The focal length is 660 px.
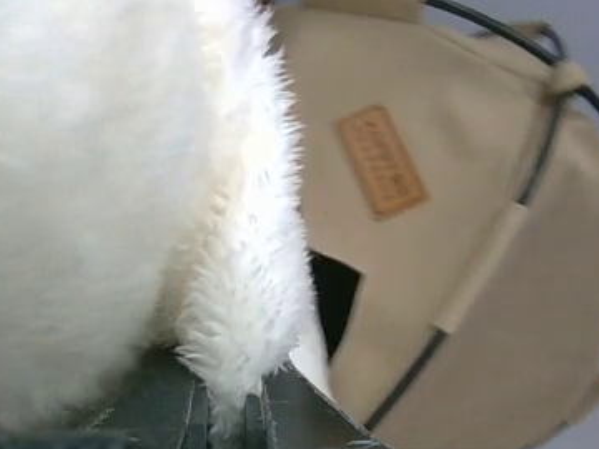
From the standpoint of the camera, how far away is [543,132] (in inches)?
15.13

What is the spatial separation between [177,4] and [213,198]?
0.034 metres

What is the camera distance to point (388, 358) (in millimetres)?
373

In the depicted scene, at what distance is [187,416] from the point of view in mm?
84

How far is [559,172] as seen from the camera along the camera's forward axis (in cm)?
38.2

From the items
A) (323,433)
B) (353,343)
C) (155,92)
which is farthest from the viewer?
(353,343)

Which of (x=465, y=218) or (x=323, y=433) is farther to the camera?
(x=465, y=218)

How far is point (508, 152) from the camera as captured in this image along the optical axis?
390 mm

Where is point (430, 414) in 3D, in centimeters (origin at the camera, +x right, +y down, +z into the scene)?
(7.3, 10.7, 37.3)

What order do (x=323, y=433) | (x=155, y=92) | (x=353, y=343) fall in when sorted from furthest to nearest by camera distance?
1. (x=353, y=343)
2. (x=155, y=92)
3. (x=323, y=433)

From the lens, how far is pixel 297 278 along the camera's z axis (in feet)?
0.374

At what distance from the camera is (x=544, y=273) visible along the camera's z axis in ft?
1.296

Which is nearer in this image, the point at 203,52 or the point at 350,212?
the point at 203,52

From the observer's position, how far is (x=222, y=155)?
11.6cm

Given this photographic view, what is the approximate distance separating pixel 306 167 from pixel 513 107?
0.405ft

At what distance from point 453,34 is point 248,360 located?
0.330m

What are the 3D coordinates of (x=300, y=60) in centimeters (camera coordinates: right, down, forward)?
(0.0, -9.9, 40.4)

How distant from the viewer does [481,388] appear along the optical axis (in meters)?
0.399

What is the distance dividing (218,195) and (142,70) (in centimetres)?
2.5

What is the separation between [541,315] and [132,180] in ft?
1.155

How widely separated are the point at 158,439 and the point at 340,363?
313mm

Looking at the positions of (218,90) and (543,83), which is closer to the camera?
(218,90)

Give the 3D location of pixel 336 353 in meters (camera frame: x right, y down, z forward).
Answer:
(0.021, 0.076, 0.385)
